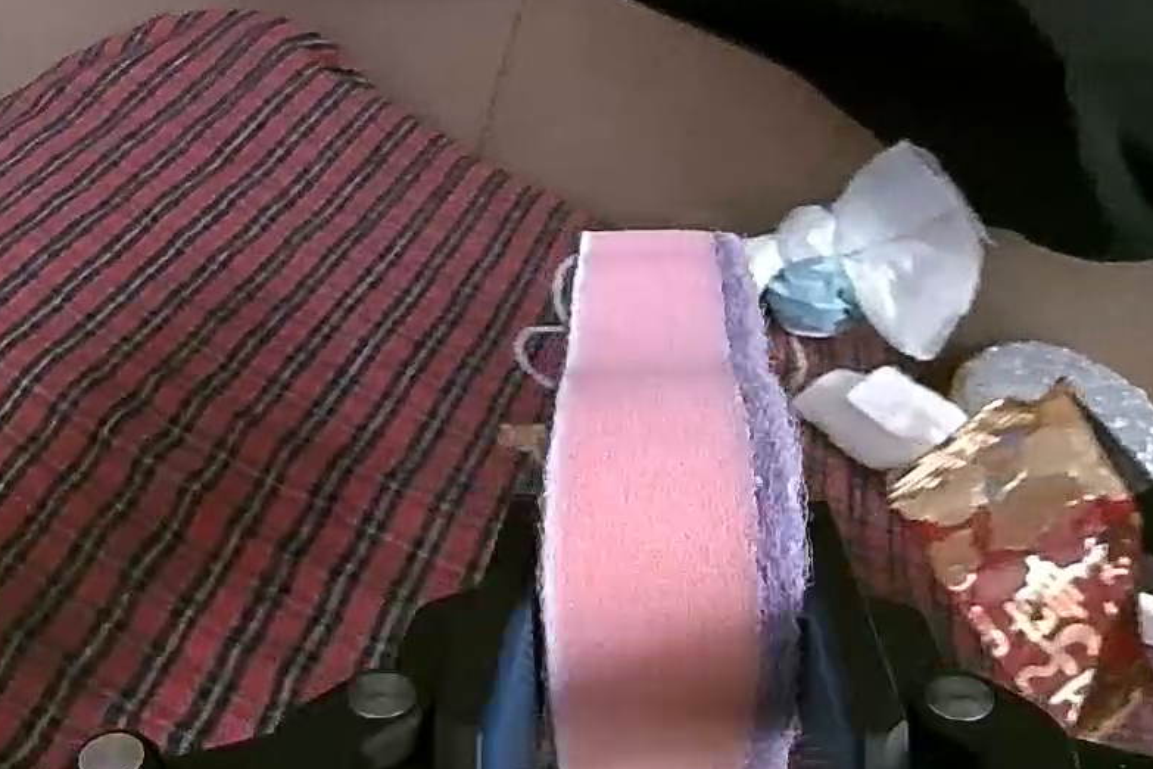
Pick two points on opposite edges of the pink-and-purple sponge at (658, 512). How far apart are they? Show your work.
True span: about 2.9 cm
Edges: (542, 512), (804, 512)
Span in pixels = 804 - 542 = 262 px
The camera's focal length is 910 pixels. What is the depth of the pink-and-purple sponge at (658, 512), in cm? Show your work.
Distance = focal length * true span / span in pixels = 910 * 2.9 / 262 = 10.1 cm
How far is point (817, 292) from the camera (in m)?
0.36
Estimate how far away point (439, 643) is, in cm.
8.5
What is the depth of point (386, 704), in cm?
7.3
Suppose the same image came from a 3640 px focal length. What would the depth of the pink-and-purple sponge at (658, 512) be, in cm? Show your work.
Distance = focal length * true span / span in pixels = 3640 * 2.9 / 262 = 40.3 cm
